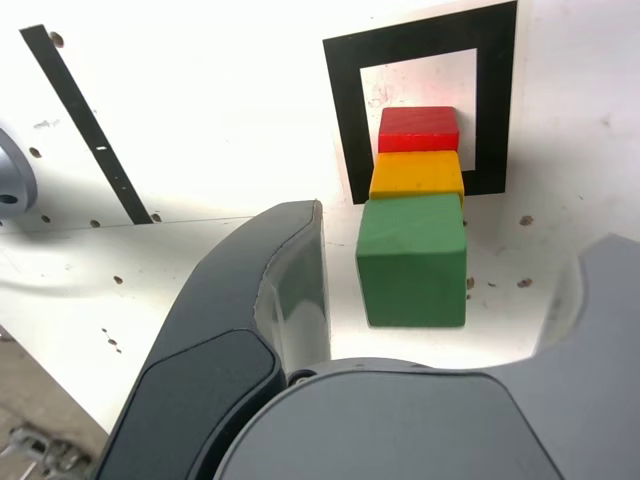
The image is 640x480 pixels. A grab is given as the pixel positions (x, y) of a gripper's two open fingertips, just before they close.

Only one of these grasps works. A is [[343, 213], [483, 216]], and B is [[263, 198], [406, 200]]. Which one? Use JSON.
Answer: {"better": "A", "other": "finger_hits_object"}

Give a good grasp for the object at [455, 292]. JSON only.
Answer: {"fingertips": [[335, 234], [488, 244]]}

